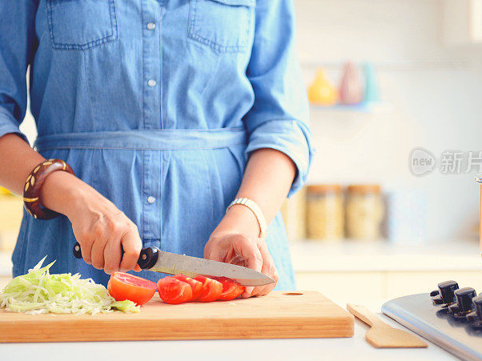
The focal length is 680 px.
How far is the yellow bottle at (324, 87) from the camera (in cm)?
245.3
